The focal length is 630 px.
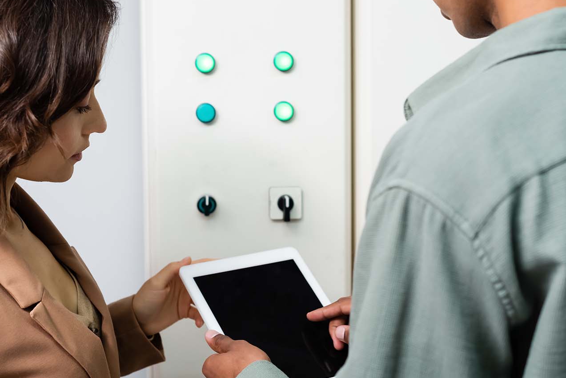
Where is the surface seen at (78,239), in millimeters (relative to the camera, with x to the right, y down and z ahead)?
(-534, 131, 1628)

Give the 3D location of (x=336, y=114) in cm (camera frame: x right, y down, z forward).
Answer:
(11, -16, 132)

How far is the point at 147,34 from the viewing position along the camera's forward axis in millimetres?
1254

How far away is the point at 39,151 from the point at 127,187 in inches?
29.8

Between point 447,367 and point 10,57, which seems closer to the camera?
point 447,367

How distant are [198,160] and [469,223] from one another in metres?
0.86

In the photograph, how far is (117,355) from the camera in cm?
97

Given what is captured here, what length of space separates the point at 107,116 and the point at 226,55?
46cm

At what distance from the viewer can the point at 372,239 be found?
548mm

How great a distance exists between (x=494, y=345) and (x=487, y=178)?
0.44 feet

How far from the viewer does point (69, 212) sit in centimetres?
161

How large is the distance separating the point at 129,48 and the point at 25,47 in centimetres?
80

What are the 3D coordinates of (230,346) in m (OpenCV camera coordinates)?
(-0.07, 0.22, 0.90)

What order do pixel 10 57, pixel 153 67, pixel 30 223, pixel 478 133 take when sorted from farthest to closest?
pixel 153 67 > pixel 30 223 > pixel 10 57 > pixel 478 133

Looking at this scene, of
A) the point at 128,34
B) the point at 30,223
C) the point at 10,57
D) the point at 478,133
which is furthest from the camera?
the point at 128,34

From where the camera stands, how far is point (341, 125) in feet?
4.34

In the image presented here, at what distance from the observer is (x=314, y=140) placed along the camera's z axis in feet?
4.33

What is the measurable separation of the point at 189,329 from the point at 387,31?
0.75 metres

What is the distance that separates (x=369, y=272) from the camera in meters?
0.56

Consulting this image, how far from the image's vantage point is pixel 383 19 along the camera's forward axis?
1293 mm

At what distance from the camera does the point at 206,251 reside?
1.33 metres

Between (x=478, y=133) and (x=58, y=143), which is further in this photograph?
(x=58, y=143)
